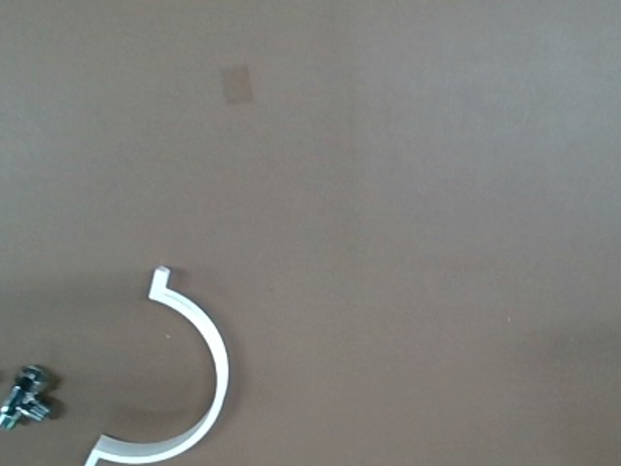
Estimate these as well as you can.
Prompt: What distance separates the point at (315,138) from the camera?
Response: 52.4 cm from the camera.

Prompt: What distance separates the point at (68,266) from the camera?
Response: 52.9 cm from the camera.

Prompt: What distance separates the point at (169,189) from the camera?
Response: 52.5 cm from the camera.

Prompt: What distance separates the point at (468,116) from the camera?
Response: 52.6 cm from the camera.

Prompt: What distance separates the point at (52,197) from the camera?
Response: 52.3 cm from the camera.

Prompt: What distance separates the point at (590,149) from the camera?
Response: 53.1 cm from the camera.

